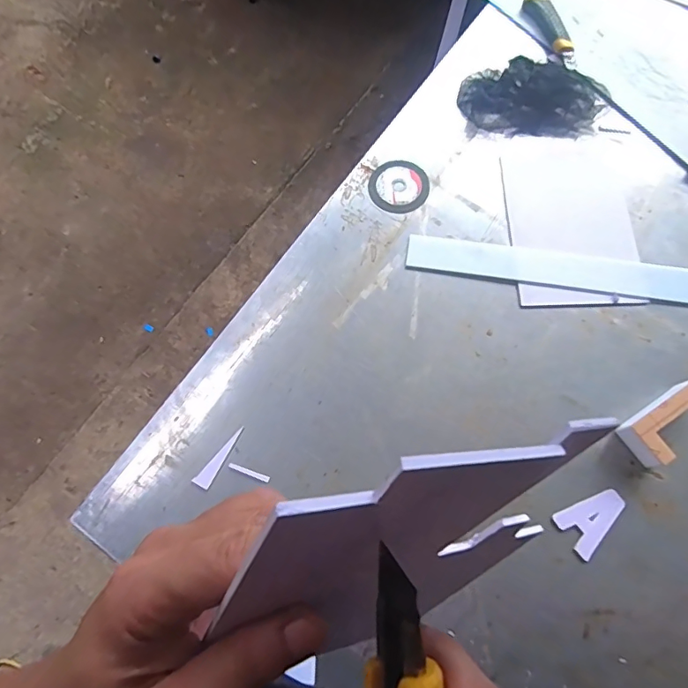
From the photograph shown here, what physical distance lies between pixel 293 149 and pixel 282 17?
0.620m

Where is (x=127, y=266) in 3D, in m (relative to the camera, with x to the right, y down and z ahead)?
(-0.694, -0.247, 1.581)

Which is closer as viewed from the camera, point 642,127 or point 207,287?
point 642,127

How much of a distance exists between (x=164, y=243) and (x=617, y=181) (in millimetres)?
1310

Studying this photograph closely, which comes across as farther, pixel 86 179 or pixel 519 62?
pixel 86 179

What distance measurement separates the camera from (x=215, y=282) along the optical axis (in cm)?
153.4

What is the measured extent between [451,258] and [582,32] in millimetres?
475

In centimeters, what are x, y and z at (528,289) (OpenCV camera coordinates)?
(25.4, -7.5, 67.8)

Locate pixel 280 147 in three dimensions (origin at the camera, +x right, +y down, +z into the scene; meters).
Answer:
(-0.214, -0.667, 1.677)

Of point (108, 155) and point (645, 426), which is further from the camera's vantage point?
point (108, 155)

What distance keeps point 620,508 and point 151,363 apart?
128.5cm

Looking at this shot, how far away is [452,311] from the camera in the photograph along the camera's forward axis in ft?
2.209

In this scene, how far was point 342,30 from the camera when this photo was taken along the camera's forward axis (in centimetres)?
184.3

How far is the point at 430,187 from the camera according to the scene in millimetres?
733

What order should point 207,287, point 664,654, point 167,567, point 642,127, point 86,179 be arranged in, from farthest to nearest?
1. point 86,179
2. point 207,287
3. point 642,127
4. point 664,654
5. point 167,567

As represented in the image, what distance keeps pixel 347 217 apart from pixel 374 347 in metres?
0.203

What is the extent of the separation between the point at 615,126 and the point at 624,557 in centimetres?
61.7

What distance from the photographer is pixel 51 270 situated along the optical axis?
1602mm

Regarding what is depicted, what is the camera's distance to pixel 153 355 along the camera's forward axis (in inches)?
58.72

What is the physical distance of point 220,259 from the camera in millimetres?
1548

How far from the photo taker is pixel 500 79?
30.28 inches

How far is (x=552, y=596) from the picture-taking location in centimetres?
56.0

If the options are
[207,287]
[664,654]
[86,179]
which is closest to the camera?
[664,654]
